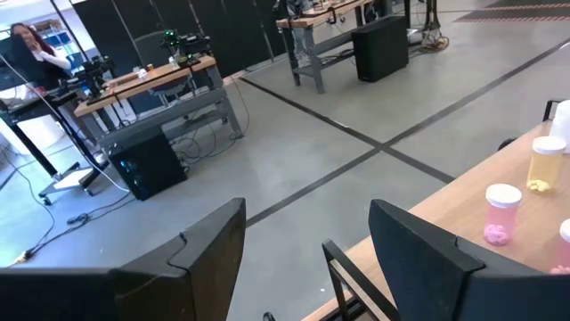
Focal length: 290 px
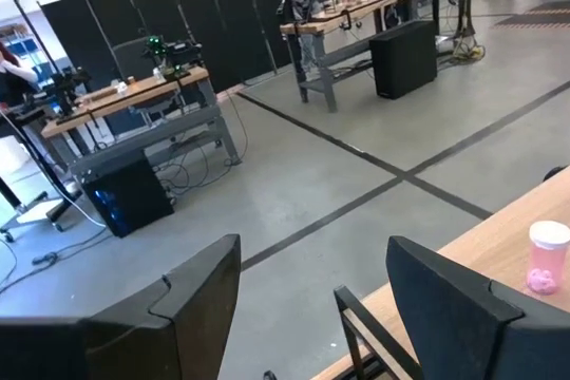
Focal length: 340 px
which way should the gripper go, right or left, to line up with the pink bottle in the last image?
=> right
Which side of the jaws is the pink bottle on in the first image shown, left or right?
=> right
